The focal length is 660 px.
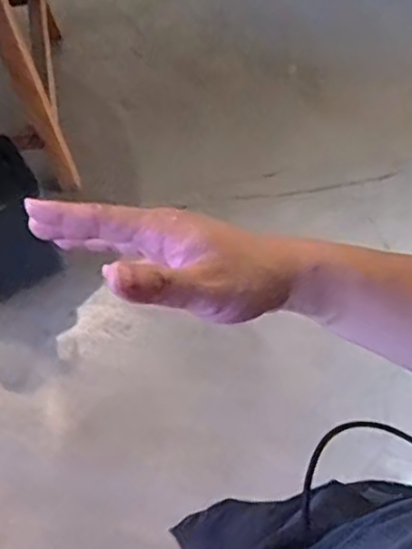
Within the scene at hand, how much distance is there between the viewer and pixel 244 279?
1.238 ft

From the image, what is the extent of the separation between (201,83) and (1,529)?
1.42 meters

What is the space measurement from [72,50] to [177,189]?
0.59 m

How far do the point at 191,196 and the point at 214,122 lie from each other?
240 millimetres

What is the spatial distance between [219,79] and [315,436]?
115.9 centimetres

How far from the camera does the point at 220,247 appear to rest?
384 millimetres

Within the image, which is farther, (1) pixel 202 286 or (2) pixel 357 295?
(2) pixel 357 295

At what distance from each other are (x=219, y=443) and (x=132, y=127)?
3.428 feet

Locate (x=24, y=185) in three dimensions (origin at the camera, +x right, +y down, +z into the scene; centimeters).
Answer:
(-43.4, -21.0, 157.0)

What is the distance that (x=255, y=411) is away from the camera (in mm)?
1545

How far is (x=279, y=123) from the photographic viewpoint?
2.07 meters

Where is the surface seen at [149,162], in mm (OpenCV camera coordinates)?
(-179, -340, 2064)

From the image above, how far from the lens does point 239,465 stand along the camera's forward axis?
152.5 centimetres

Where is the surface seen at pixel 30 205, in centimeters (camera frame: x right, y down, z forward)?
(-10.6, -4.1, 39.6)

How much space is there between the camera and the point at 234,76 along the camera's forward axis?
2.12 metres

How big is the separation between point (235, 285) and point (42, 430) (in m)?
1.28

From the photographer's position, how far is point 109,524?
1453mm

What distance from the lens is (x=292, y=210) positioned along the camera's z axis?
199.1 cm

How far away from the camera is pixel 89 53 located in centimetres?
216.9
